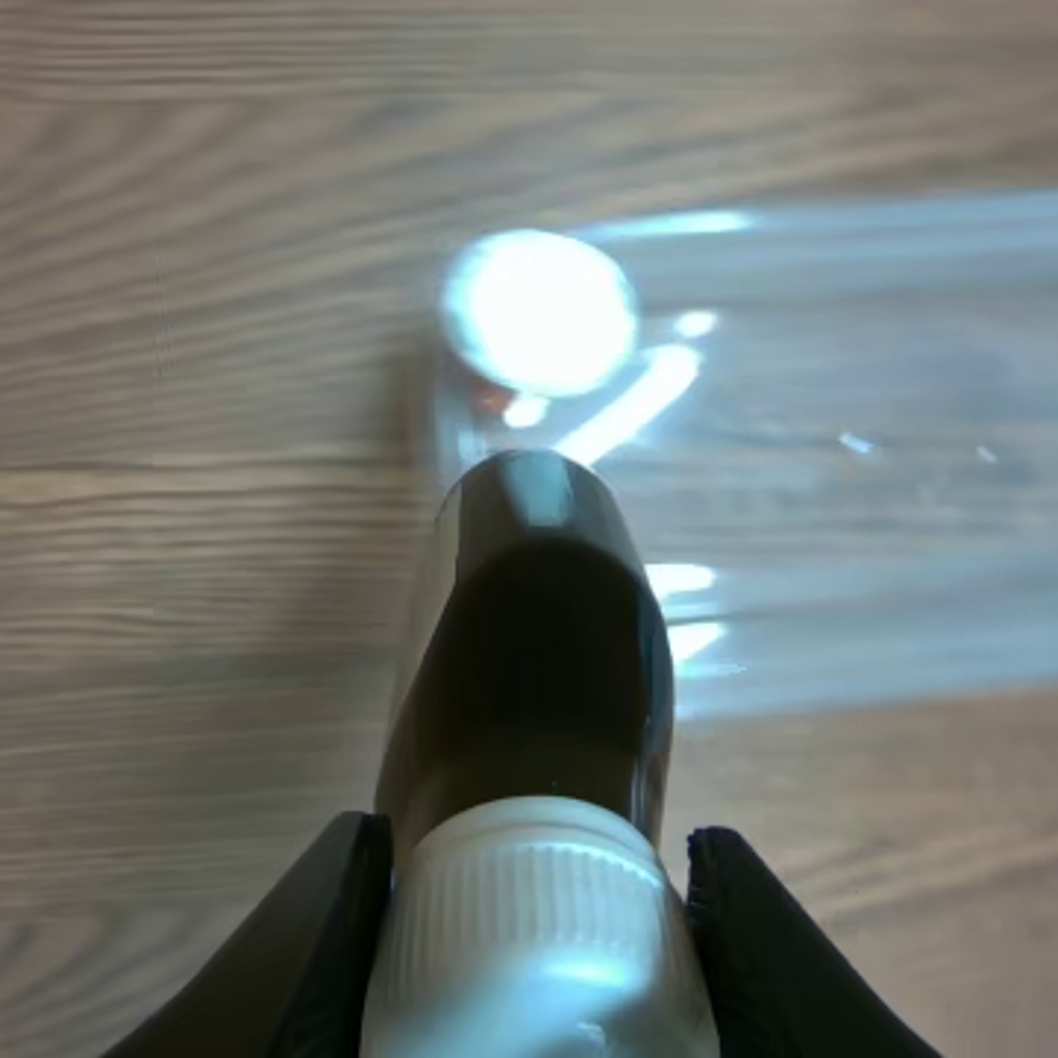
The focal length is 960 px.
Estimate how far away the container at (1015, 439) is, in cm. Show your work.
Actual size ≈ 18.6 cm
Edges: (943, 199), (972, 686)
Apparent size = √((972 − 943)² + (686 − 199)²) = 488 px
Distance = focal length × actual size / apparent size = 960 × 18.6 / 488 = 36.6 cm
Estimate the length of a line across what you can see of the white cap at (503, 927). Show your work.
Actual size ≈ 2.5 cm
Edges: (383, 927), (686, 927)
Apparent size = 686 − 383 = 303 px
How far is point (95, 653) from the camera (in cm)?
33.3
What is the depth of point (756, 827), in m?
0.364
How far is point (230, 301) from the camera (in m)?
0.330
